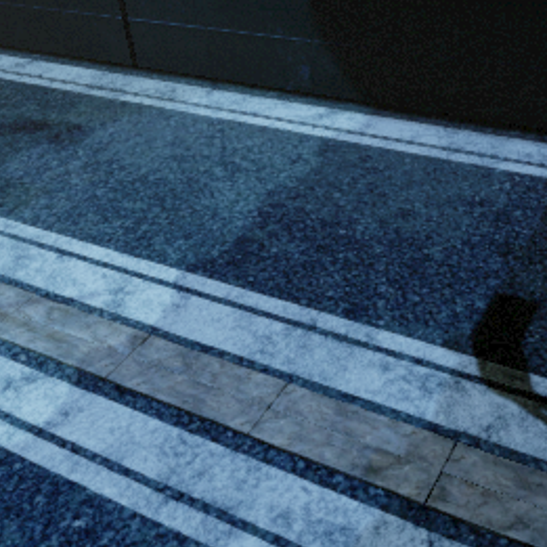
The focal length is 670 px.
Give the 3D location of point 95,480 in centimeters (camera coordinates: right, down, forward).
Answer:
(-115, 134, 415)

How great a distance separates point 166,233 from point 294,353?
7.05 feet

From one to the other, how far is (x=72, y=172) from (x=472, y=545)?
19.5ft

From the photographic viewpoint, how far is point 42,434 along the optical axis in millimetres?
4531

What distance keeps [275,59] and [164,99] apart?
4.96 feet

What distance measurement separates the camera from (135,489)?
407cm

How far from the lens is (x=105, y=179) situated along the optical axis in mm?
7588

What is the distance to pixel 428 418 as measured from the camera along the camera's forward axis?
4.42 m

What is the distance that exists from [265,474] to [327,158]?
4.29 meters

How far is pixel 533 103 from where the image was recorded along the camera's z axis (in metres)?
7.51

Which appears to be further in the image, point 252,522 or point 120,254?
point 120,254

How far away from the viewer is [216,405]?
15.1ft

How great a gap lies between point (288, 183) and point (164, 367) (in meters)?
2.89

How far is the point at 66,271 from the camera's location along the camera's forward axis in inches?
243

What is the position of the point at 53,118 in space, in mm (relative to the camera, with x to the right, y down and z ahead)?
(-2750, -1824, 9048)

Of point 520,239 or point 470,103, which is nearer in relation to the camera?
point 520,239

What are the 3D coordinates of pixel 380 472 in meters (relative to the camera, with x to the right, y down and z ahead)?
(0.66, 1.24, 4.00)

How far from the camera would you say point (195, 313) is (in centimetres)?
553

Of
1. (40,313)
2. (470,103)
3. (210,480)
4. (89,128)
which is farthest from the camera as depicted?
(89,128)

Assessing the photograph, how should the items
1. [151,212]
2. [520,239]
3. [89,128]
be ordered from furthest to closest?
[89,128]
[151,212]
[520,239]

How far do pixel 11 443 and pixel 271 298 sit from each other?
90.7 inches

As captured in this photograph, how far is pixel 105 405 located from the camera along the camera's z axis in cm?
476

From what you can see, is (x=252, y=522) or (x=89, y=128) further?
(x=89, y=128)
